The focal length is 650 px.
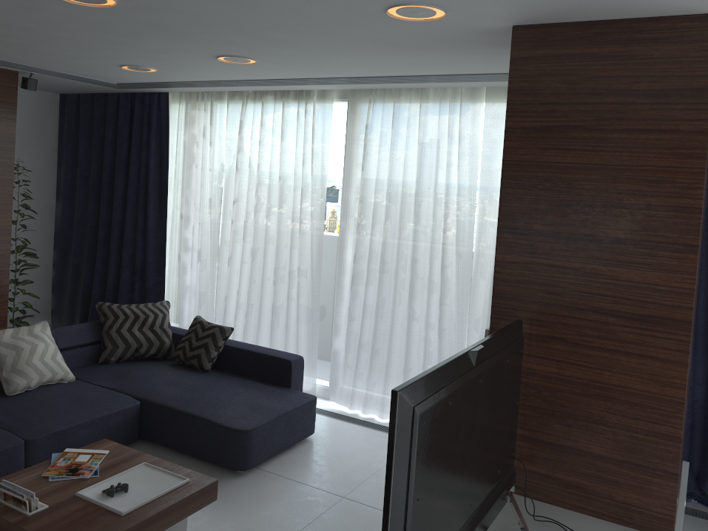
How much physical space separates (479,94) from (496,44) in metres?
1.45

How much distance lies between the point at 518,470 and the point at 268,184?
346cm

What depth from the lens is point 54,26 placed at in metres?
3.40

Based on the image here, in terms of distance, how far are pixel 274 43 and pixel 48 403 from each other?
262cm

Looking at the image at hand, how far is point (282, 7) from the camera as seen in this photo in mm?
2734

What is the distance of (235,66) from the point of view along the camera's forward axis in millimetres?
4300

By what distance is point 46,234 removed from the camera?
6.84 metres

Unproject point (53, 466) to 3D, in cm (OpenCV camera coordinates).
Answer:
(-145, 97, 324)

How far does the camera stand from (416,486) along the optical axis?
1822 mm

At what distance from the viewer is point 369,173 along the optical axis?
5057 mm

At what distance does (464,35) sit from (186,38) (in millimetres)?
1522

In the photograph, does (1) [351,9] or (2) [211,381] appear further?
(2) [211,381]

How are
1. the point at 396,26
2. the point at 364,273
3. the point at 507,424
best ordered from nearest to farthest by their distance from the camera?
the point at 507,424
the point at 396,26
the point at 364,273

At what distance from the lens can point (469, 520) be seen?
2324 millimetres

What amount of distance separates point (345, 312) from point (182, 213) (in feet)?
6.27

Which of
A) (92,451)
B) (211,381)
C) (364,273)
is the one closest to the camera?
(92,451)

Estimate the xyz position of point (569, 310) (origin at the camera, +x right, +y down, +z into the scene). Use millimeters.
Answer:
(905, 189, 2784)

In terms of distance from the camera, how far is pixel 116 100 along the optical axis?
20.8 feet

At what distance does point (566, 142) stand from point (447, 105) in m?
2.13

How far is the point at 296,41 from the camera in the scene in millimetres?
3388

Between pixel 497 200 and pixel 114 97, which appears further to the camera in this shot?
pixel 114 97

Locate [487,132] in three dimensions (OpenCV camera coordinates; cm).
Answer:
(95, -95, 459)
